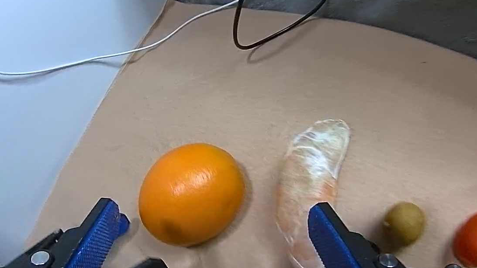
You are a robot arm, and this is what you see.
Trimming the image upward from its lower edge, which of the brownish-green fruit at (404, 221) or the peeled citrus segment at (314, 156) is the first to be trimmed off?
The brownish-green fruit.
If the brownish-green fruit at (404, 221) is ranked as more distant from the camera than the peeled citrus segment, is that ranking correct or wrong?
Wrong.
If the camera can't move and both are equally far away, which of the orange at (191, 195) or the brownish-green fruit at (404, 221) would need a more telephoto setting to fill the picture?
The brownish-green fruit.
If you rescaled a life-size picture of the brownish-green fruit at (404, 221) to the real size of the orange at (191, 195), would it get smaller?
No.
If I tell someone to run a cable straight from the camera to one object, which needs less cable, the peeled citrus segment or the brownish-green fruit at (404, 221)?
The brownish-green fruit.
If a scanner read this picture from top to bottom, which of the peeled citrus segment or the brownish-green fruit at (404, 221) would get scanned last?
The brownish-green fruit.
